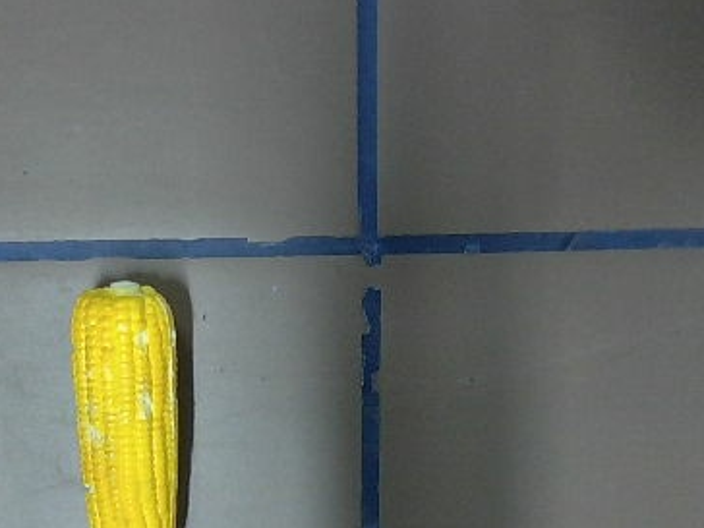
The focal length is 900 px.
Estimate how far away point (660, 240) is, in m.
0.456
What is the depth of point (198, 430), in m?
0.476
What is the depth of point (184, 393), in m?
0.471
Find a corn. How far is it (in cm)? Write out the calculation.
Position in the image: (122, 322)
Edge pixels: (80, 459), (177, 457)
Apparent size = sqrt((177 - 80)^2 + (459 - 457)^2) = 97 px
True size: about 4.7 cm
Depth = focal length * true size / apparent size = 900 * 4.7 / 97 = 43.6 cm
